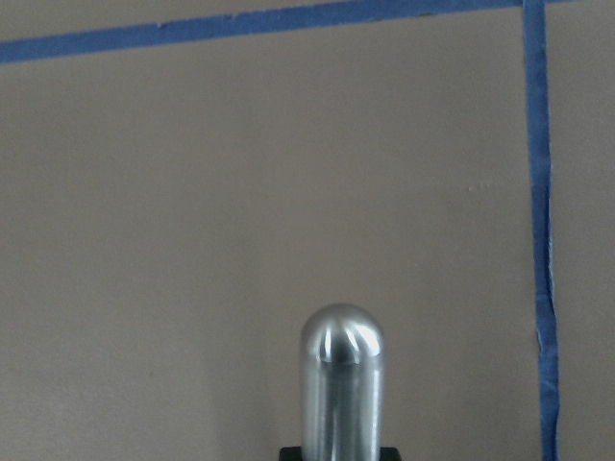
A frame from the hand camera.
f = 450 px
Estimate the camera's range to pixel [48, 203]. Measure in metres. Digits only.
0.215
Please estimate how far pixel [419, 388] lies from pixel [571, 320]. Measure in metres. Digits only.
0.079
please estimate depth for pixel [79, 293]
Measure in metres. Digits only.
0.221
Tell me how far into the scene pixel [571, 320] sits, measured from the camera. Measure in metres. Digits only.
0.213
